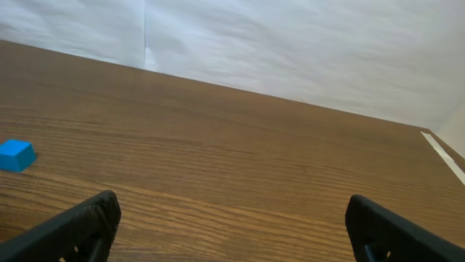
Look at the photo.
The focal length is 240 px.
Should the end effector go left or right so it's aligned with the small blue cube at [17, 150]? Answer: Left.
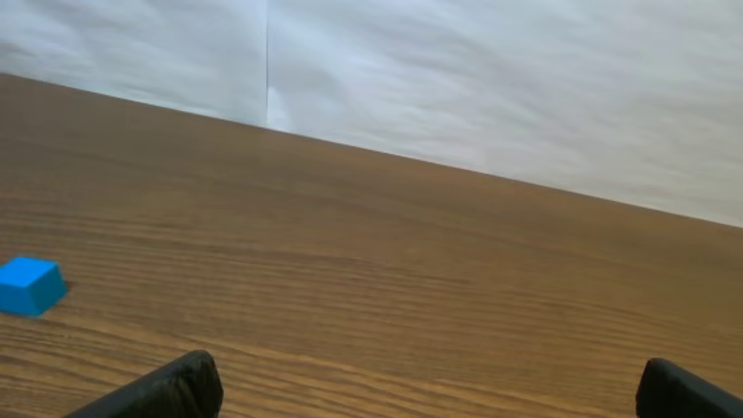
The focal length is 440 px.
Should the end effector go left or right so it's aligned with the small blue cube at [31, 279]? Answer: Left.
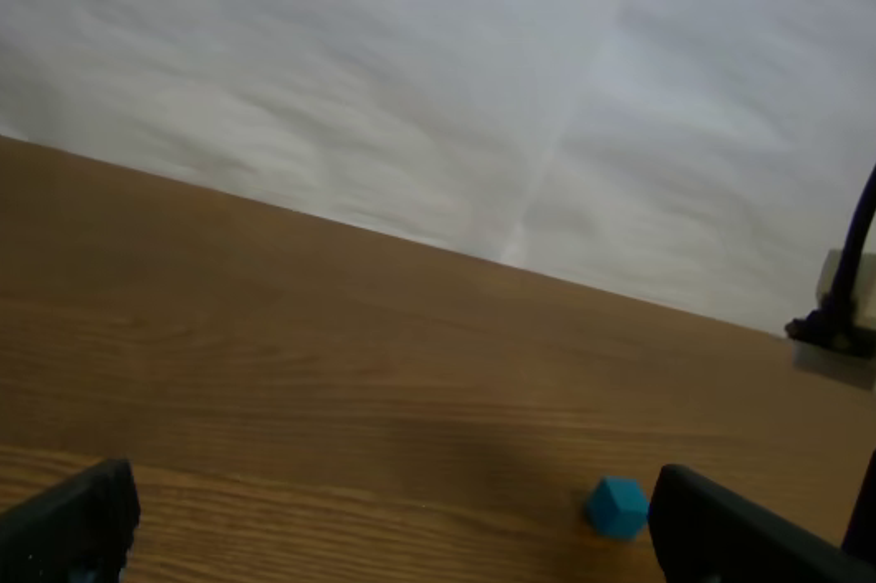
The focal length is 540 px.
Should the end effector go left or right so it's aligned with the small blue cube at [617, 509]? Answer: Right.
